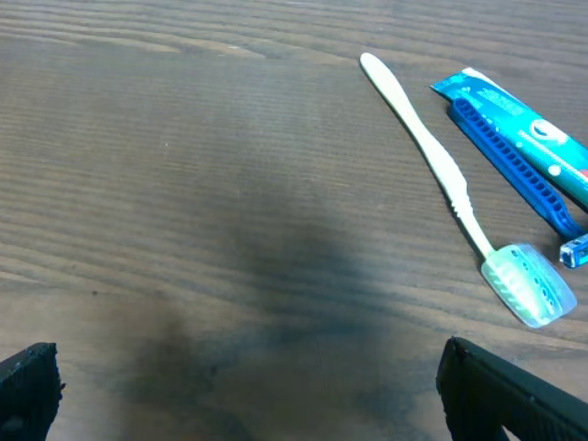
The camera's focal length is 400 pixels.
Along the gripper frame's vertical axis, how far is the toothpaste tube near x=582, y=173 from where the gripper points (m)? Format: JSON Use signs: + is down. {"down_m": -0.005}
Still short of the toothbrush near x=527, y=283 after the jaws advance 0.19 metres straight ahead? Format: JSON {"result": false}
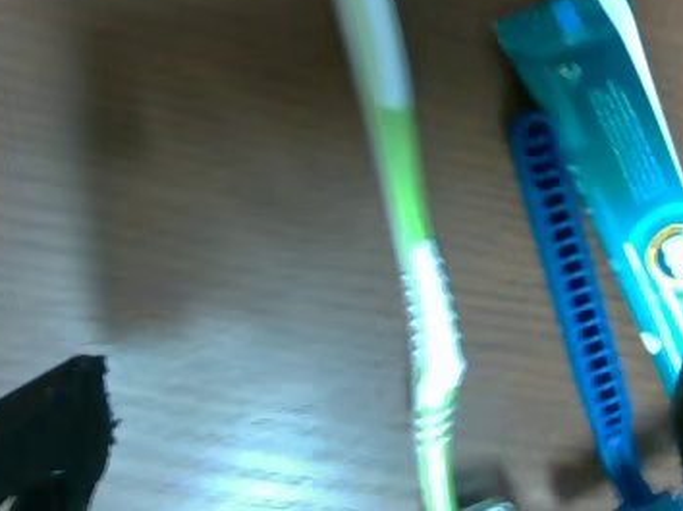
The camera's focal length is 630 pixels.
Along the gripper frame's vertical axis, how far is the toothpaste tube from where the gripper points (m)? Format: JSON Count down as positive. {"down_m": -0.034}
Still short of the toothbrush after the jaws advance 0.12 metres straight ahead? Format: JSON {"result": false}
